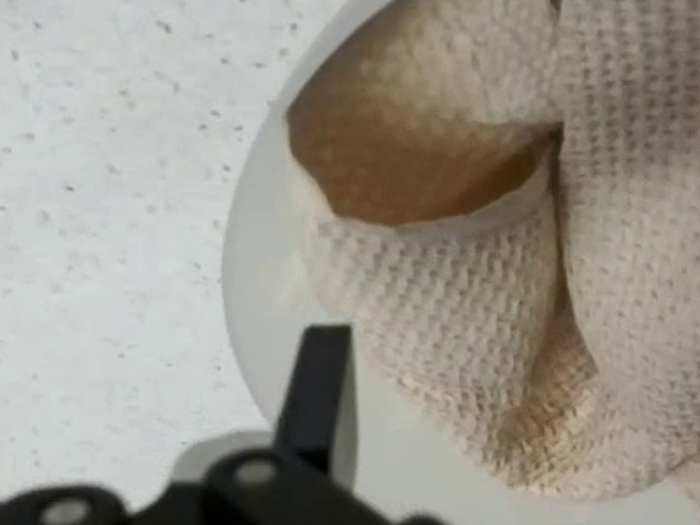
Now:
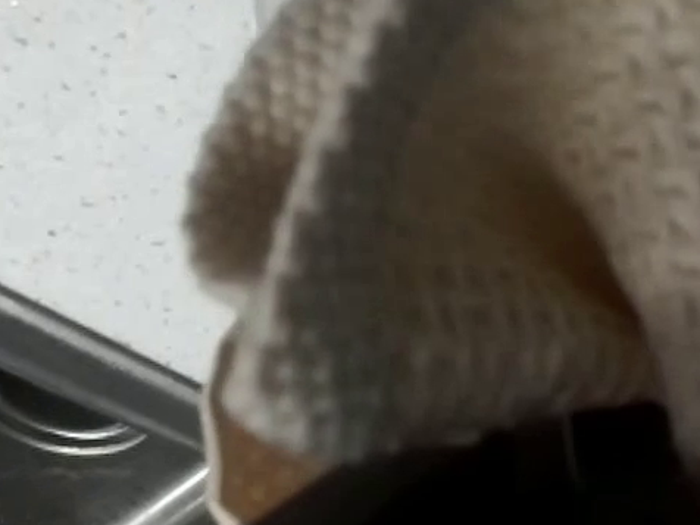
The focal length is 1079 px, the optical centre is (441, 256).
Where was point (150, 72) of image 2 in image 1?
[47, 179]
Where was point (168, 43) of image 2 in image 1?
[76, 157]
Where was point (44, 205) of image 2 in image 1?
out of view
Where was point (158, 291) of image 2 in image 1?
out of view
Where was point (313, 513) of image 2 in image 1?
on the gripper
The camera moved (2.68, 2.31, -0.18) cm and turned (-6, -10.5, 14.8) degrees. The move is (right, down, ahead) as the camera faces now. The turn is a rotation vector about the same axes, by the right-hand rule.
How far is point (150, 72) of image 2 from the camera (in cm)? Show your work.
Match in image 1: (47, 179)
Lens distortion: small
Corrected for the turn = (47, 179) rotated by (6, 10.5, -14.8) degrees = (235, 147)
Parallax in x = 235 - 150 = 85 px
Pixels from centre = 235 - 441 = -206 px
Depth = (focal length * move right - pixels from centre * move ahead) / parallax = (1079 * 2.68 - (-206) * (-0.18)) / 85 = (2891.72 - 37.08) / 85 = 2854.64 / 85 = 33.6 cm
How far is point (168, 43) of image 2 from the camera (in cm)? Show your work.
Match in image 1: (76, 157)
Lens distortion: small
Corrected for the turn = (76, 157) rotated by (6, 10.5, -14.8) degrees = (254, 119)
Parallax in x = 254 - 168 = 86 px
Pixels from centre = 254 - 441 = -187 px
Depth = (focal length * move right - pixels from centre * move ahead) / parallax = (1079 * 2.68 - (-187) * (-0.18)) / 86 = (2891.72 - 33.66) / 86 = 2858.06 / 86 = 33.2 cm
